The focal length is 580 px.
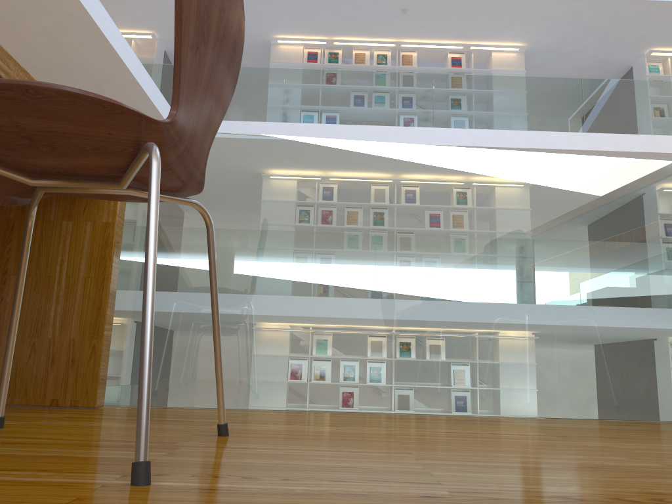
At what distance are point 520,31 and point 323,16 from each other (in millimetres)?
2697

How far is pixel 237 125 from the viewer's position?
688cm

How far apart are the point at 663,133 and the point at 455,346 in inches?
264

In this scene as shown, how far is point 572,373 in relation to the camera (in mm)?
1612

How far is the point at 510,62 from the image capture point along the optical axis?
8.39 m

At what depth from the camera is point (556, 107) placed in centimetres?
706

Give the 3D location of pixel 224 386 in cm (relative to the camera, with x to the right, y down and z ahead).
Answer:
(-29, 35, 153)

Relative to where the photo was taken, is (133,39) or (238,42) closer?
(238,42)

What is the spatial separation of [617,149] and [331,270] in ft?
20.7

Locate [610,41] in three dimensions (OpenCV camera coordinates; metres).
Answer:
(3.84, -2.95, 8.14)

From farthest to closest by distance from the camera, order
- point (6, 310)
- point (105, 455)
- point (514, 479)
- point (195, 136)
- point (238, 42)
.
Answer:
point (6, 310) > point (238, 42) > point (195, 136) > point (105, 455) > point (514, 479)

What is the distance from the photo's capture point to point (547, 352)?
1.62m

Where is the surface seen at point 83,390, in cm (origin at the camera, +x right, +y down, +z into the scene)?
(-60, 33, 138)

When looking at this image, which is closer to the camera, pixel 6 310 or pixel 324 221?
pixel 6 310

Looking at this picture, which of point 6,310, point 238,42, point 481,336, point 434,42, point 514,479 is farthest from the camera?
point 434,42

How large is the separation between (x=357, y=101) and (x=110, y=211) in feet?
19.4

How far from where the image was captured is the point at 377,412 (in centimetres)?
155

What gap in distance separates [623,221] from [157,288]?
1.35 metres

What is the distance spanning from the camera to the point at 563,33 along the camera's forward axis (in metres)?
7.99

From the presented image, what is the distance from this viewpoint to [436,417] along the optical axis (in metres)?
1.50

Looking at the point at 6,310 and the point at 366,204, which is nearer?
the point at 6,310

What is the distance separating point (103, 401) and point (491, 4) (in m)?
7.42

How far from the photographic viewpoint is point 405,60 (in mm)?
8363
